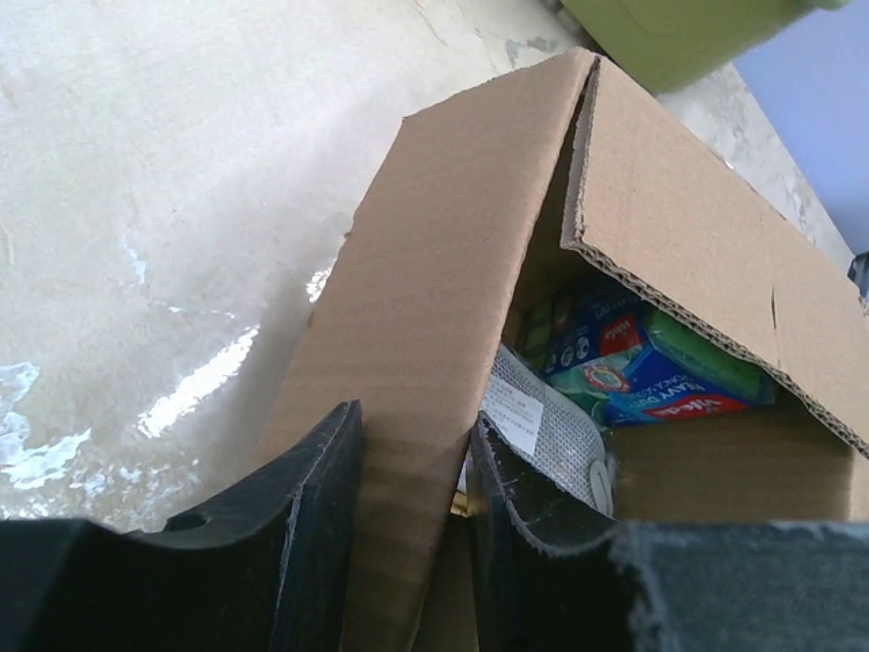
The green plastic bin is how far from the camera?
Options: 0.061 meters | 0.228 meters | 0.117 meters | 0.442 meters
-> 0.442 meters
